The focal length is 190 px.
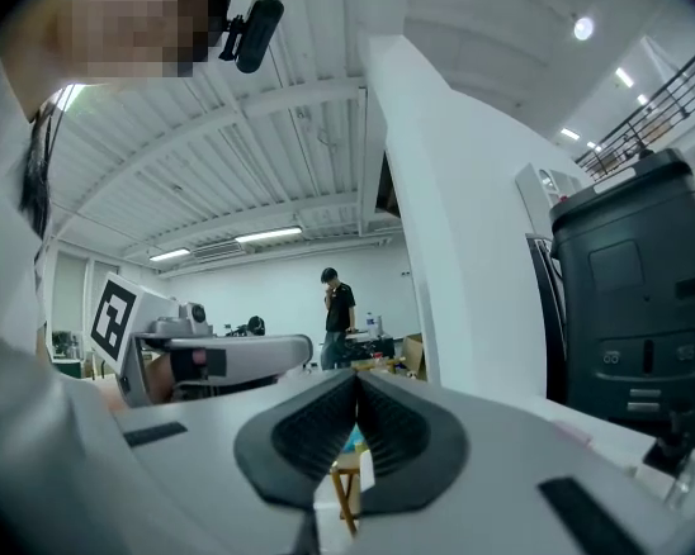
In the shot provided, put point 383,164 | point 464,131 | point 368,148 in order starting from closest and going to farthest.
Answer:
point 464,131
point 368,148
point 383,164

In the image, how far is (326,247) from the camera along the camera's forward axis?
12.628 ft

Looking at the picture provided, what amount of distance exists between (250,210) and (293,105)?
188.1cm

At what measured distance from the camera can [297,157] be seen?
1.951 metres

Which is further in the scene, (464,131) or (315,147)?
(315,147)

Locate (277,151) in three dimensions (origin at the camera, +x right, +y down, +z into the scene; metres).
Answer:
(-0.777, -1.359, 1.806)

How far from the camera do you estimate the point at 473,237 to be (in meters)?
0.395

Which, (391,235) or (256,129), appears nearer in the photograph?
(256,129)

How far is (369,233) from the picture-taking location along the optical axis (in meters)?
3.754

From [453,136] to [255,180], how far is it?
7.844 ft

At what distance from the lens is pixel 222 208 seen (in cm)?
256.9

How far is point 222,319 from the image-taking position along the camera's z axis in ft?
12.201

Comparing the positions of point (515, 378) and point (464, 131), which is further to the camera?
point (464, 131)

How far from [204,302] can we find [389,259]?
4.189 meters

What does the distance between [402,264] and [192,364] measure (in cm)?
407.7

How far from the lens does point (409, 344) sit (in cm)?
170.0

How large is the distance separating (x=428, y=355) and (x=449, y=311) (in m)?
0.992

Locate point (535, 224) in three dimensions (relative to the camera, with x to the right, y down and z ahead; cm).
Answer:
(166.9, -47.7, 122.6)

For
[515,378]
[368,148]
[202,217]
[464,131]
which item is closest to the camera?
[515,378]

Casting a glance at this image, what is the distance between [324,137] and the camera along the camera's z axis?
1730mm

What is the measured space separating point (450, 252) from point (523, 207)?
1731 millimetres

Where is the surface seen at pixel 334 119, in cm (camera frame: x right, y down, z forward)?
(-14.9, -151.0, 152.9)

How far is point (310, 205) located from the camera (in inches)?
106.79
